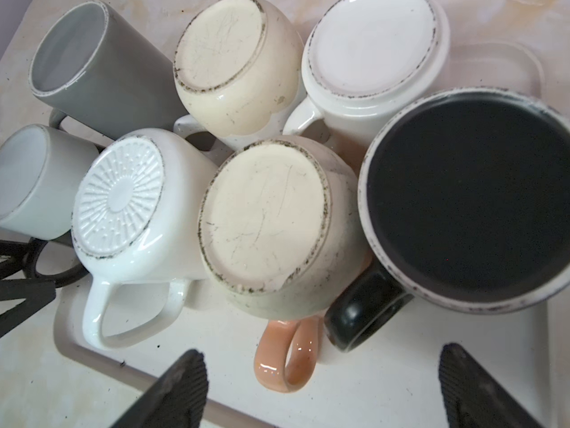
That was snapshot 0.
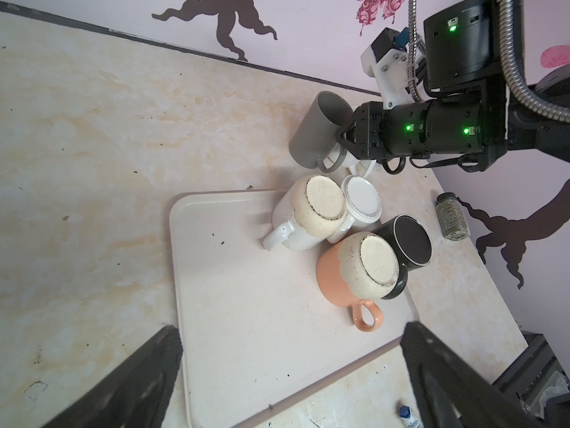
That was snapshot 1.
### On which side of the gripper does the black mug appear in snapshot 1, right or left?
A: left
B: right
B: right

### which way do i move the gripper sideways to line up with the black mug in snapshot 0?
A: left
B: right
B: right

